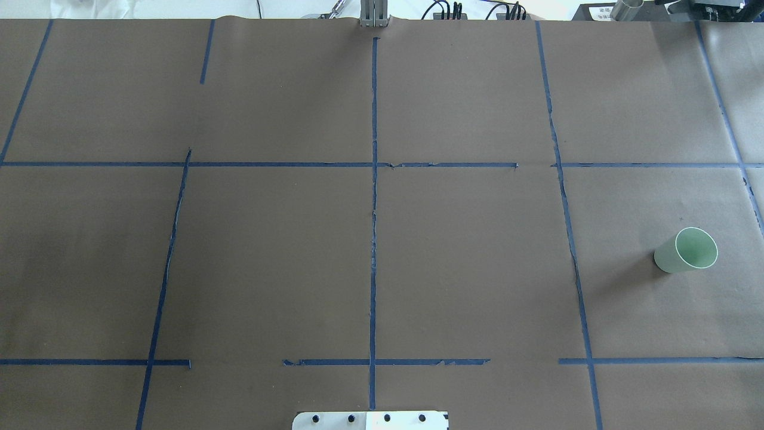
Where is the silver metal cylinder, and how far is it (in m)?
(622, 10), 1.077 m
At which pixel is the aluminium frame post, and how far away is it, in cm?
(373, 13), 99.0 cm
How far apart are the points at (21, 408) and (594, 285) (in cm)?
106.7
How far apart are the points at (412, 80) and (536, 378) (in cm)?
69.0
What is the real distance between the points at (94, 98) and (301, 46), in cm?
48.8
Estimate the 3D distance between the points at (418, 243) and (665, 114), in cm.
65.2
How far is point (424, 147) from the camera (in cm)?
91.5
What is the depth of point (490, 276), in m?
0.817
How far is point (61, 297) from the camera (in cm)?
79.2
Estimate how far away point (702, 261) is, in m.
0.772
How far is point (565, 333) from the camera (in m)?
0.778
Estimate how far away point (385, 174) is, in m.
0.891
